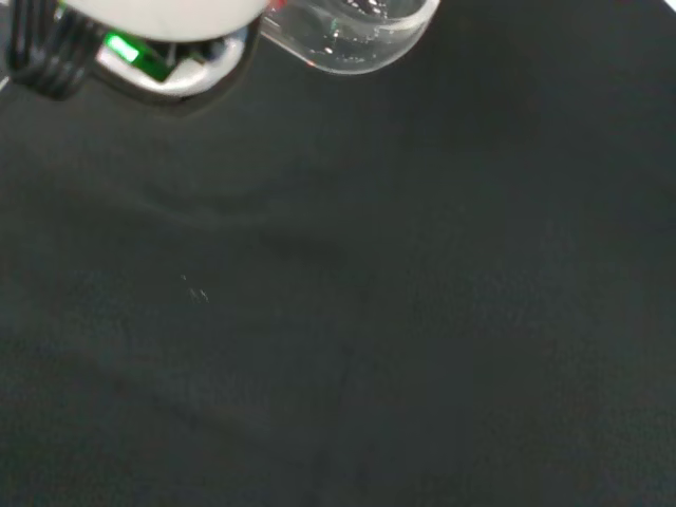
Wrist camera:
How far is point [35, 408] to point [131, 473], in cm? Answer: 5.2 centimeters.
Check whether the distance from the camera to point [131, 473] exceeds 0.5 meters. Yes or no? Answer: No.
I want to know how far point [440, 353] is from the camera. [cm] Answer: 42.7 centimeters.
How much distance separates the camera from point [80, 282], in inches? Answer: 12.5 inches.
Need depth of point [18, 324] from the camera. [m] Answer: 0.297 meters.
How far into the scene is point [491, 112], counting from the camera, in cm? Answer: 55.4 centimeters.
